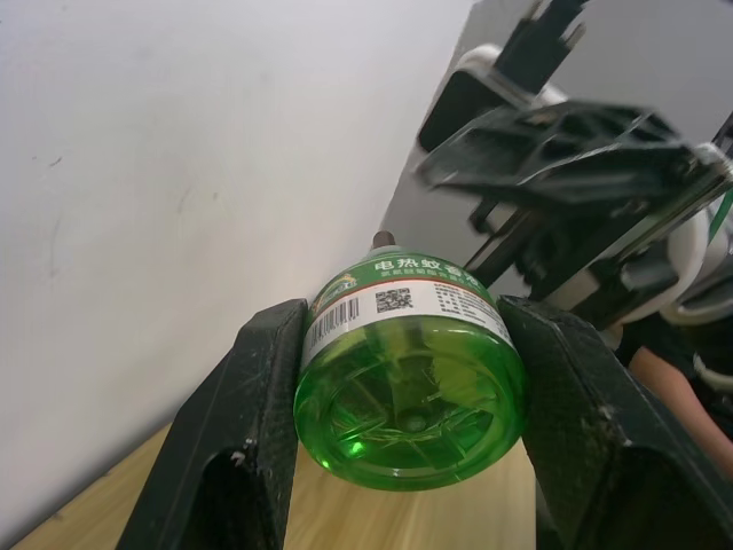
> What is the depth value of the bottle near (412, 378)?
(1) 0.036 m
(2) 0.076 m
(2)
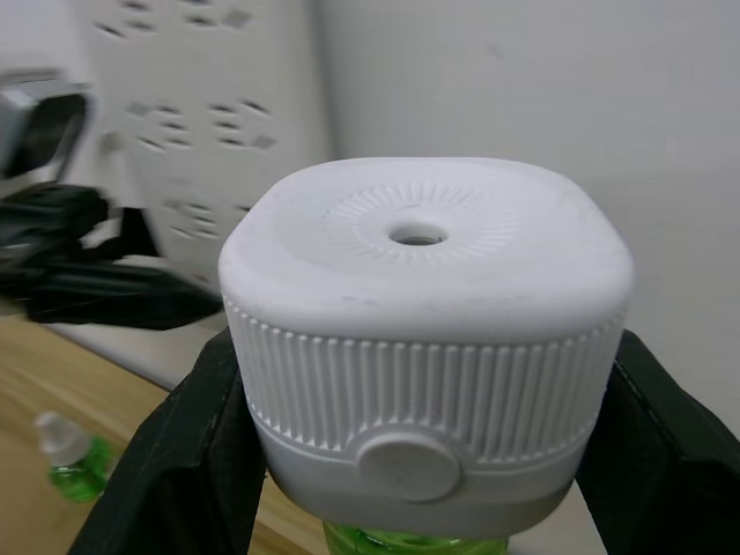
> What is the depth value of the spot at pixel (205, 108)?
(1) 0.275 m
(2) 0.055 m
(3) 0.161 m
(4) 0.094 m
(3)
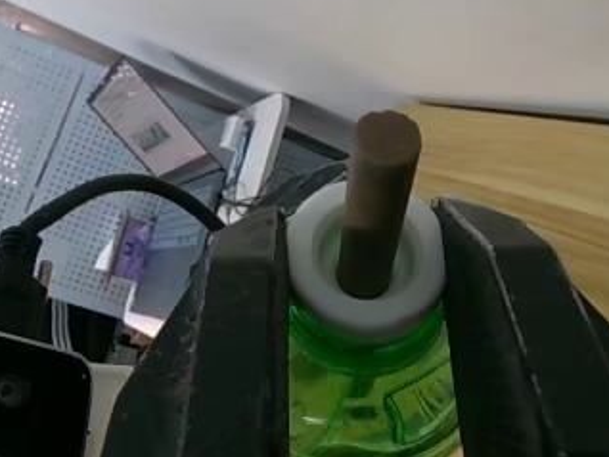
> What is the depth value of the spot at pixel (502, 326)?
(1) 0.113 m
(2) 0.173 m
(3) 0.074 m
(3)
